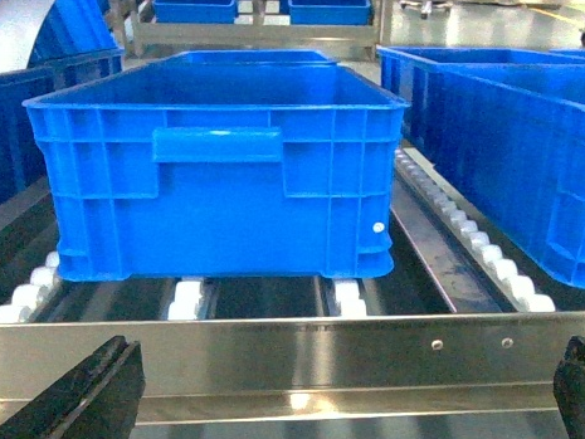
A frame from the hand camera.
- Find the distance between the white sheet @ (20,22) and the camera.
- about 28.7 in
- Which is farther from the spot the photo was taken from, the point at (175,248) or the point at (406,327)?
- the point at (175,248)
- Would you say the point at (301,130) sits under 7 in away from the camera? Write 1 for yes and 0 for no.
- 0
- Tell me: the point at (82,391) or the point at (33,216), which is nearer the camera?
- the point at (82,391)
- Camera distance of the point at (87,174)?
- about 16.8 in
